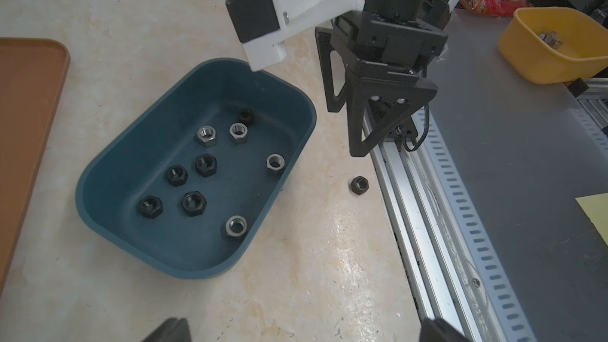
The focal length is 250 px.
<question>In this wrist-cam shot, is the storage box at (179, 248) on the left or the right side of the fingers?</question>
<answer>left</answer>
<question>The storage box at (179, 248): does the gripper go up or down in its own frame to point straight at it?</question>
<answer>down</answer>
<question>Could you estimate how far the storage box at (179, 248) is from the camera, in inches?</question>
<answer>10.5 in</answer>
